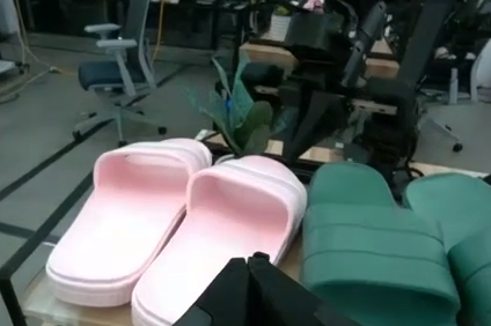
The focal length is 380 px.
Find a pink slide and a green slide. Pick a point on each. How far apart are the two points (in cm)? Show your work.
Pink slide: pixel (117, 236), depth ≈ 30.1 cm
Green slide: pixel (374, 268), depth ≈ 25.0 cm
Difference in the image plane ≈ 18.5 cm
Depth difference = 30.1 − 25.0 = 5.1 cm
Distance = √(difference in the image plane² + depth difference²) = √(18.5² + 5.1²) = 19.2 cm
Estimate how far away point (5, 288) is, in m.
0.26
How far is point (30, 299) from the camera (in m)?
0.27
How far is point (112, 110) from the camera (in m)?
3.00
